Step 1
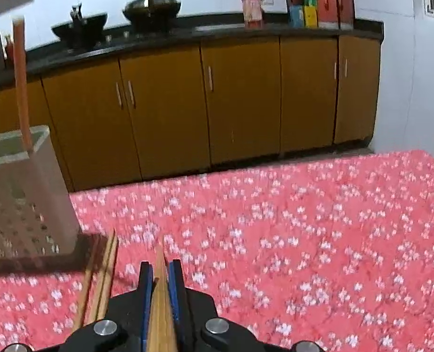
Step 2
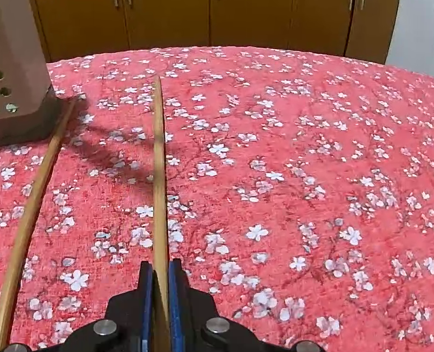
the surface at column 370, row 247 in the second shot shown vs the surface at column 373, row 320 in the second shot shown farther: The surface at column 370, row 247 in the second shot shown
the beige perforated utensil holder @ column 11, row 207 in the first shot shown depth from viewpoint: 9 inches
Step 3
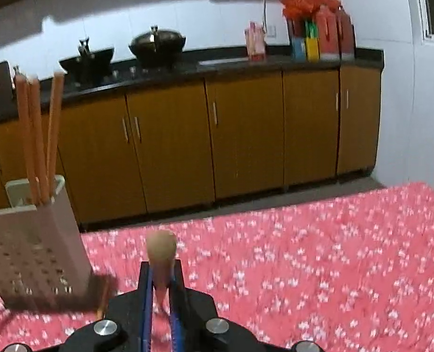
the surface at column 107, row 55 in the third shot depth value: 55 inches
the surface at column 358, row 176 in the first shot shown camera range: 17 inches
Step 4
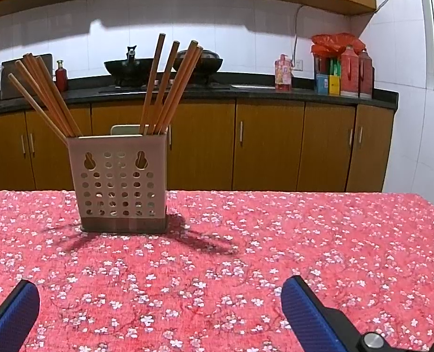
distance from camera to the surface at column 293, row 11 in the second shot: 49 inches
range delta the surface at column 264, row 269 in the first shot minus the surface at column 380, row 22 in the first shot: -45 inches
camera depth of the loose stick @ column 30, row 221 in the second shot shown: 5 inches
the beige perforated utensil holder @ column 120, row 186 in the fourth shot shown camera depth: 15 inches
